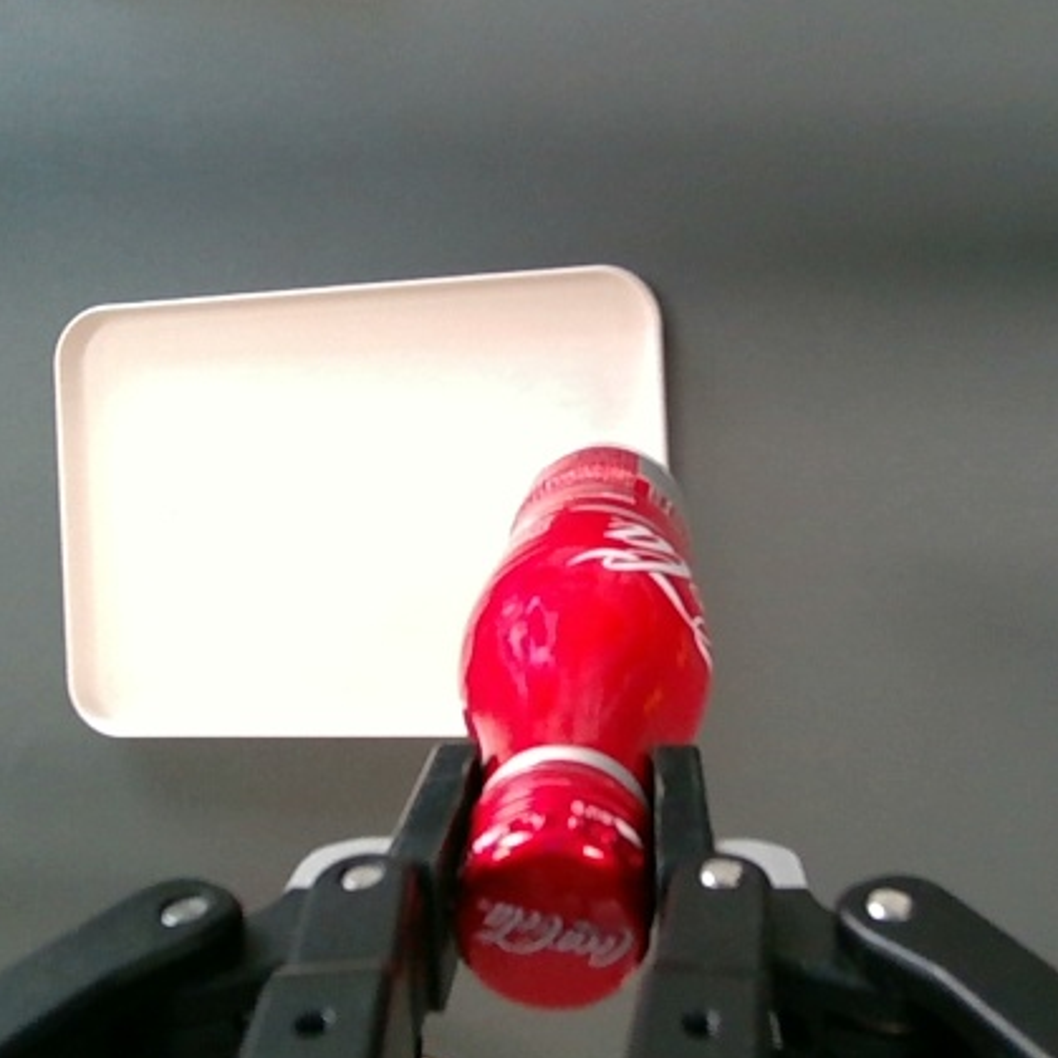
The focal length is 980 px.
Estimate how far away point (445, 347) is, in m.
0.56
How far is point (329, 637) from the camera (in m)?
0.57
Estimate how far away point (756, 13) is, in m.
0.54
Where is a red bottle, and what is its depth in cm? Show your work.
Pixel: (589, 647)
Edges: (467, 724), (696, 729)
Span in the image = sqrt((696 - 467)**2 + (729 - 724)**2) = 229 px
Actual span ~ 3.8 cm
Distance from the camera = focal length * actual span / span in the image = 980 * 3.8 / 229 = 16.3 cm
